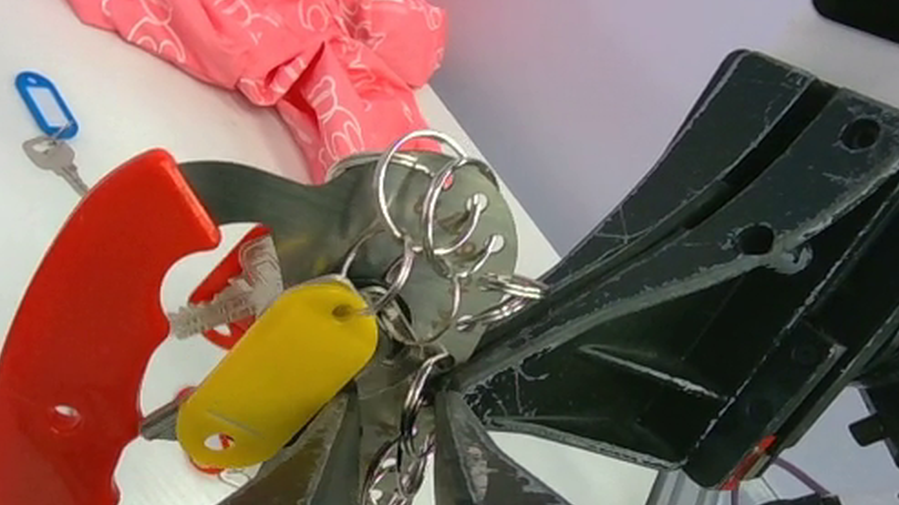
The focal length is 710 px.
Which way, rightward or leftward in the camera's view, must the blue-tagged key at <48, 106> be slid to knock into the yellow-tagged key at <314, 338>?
Rightward
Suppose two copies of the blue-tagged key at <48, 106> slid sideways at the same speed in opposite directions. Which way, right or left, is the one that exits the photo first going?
Left
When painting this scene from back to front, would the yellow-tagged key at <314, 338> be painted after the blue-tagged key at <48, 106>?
Yes
